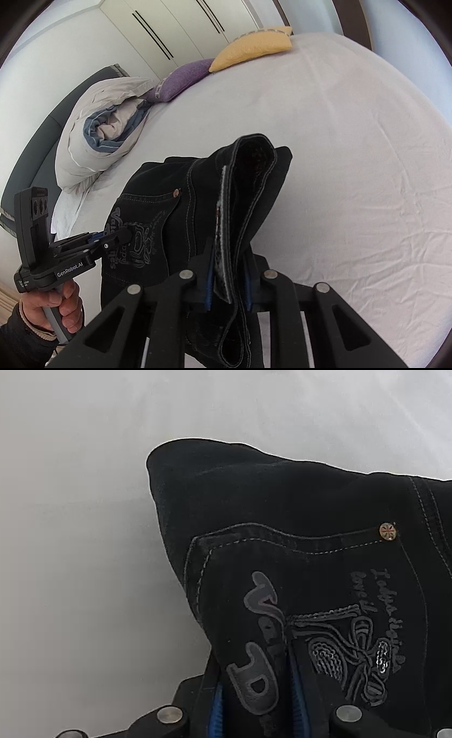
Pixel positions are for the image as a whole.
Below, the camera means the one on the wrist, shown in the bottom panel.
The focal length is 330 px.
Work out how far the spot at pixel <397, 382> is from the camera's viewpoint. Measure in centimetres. 41.4 centimetres or so.
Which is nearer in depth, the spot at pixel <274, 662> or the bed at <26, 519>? That would be the spot at pixel <274, 662>.
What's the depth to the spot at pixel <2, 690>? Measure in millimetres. Depth: 160 millimetres.
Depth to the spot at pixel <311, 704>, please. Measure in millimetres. 78 millimetres from the camera.
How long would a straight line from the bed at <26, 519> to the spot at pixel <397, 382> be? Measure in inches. It's about 20.2 inches.
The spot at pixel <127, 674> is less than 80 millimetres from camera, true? No
